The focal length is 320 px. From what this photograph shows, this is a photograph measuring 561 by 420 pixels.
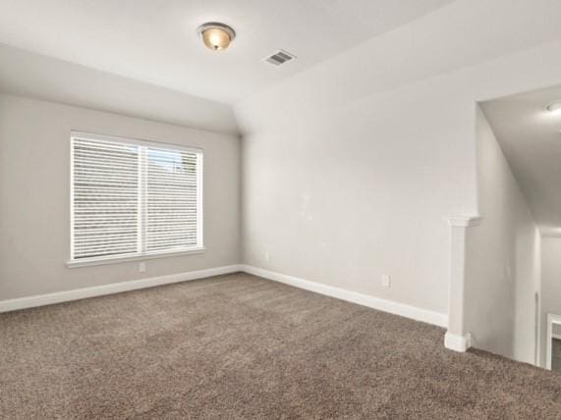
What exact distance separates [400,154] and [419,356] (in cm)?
205

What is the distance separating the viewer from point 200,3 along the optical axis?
2503mm

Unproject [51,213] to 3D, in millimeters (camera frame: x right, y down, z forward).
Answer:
(-2794, 41, 3819)

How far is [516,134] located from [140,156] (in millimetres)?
4640

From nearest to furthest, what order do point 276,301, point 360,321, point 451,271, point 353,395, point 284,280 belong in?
point 353,395, point 451,271, point 360,321, point 276,301, point 284,280

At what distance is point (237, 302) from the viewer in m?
3.93

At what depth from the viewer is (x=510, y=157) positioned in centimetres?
375

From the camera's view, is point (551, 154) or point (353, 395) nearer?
point (353, 395)

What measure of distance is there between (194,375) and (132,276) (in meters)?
2.70

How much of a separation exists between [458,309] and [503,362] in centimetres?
46

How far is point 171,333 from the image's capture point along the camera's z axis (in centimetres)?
298

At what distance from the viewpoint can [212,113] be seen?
4939mm

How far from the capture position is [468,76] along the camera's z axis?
2.98 m

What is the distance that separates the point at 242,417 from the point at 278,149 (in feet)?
12.6

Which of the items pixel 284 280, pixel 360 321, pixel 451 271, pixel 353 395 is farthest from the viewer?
pixel 284 280

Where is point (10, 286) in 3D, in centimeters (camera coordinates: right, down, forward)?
(-307, 86, 355)

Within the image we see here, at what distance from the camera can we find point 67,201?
393 centimetres

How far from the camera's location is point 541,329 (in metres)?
6.17

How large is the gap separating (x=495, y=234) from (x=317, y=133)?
2415mm

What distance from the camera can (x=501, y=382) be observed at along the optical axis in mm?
2195

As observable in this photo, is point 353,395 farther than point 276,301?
No

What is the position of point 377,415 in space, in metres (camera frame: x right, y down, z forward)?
(0.56, 1.19, 1.84)

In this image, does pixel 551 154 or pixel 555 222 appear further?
pixel 555 222
